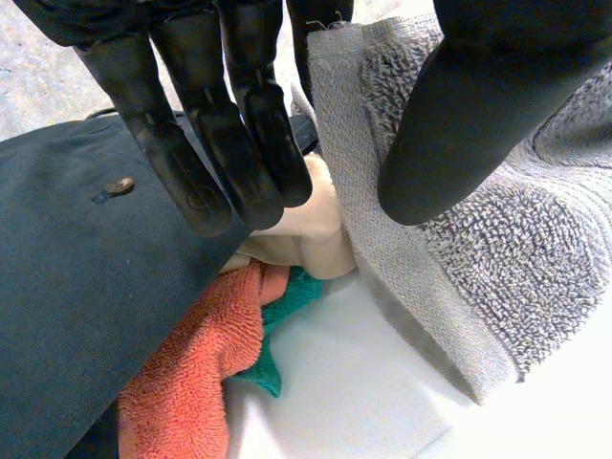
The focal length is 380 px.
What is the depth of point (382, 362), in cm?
20.9
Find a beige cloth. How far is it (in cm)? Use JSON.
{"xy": [309, 239], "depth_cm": 21.3}
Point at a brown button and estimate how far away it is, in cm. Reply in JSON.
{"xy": [121, 186], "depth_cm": 20.9}
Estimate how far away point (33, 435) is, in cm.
12.3
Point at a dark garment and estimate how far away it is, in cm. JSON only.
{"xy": [102, 274], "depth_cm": 15.9}
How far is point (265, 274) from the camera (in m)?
0.227
